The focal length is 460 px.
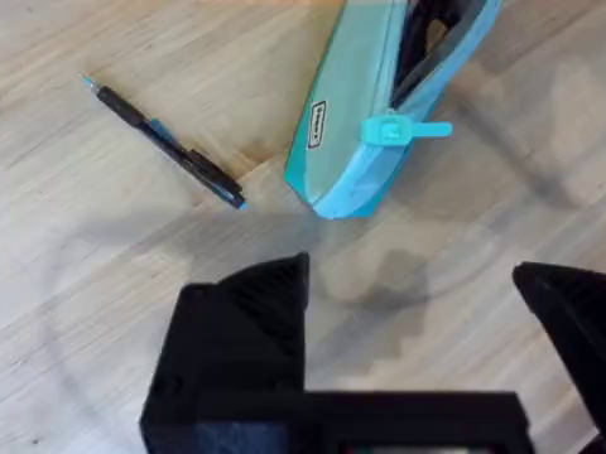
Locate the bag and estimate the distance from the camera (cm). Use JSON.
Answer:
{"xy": [379, 114], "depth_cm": 27.5}

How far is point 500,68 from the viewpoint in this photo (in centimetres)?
40.7

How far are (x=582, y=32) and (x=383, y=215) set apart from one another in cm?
26.7

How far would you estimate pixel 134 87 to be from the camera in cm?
34.2

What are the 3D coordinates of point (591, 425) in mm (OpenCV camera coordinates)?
(257, 177, 403)

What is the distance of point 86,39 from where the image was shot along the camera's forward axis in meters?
0.338

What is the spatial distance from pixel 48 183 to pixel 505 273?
366 mm

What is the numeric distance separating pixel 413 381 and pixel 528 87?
27.8 centimetres

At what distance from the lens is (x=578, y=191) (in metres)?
0.415

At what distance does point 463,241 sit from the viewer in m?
0.388

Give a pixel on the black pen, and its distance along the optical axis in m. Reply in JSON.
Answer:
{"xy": [168, 143], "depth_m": 0.338}

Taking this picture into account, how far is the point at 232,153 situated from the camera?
354 mm

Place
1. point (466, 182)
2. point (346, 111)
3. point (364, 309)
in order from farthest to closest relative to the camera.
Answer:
point (466, 182) > point (364, 309) > point (346, 111)

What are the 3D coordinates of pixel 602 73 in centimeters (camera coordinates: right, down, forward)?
(28.2, -14.4, 42.9)

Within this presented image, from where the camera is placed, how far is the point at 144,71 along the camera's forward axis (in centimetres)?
34.5

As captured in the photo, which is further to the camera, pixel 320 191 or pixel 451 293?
pixel 451 293

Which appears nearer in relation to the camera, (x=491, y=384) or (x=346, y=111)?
(x=346, y=111)

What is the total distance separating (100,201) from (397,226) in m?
0.228

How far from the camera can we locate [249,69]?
36.1 centimetres
